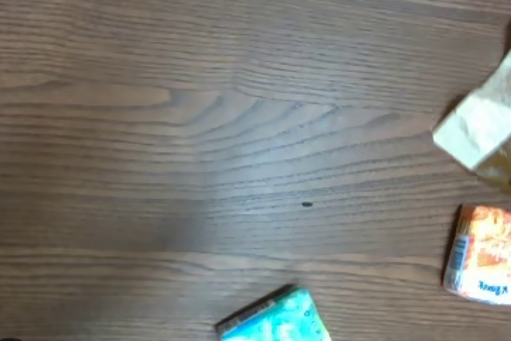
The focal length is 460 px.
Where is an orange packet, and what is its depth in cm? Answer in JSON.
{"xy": [484, 265], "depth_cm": 36.8}
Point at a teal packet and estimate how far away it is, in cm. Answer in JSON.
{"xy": [275, 336], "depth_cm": 34.1}
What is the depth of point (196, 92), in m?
0.35
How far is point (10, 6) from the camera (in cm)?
32.3
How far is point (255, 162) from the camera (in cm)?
36.1
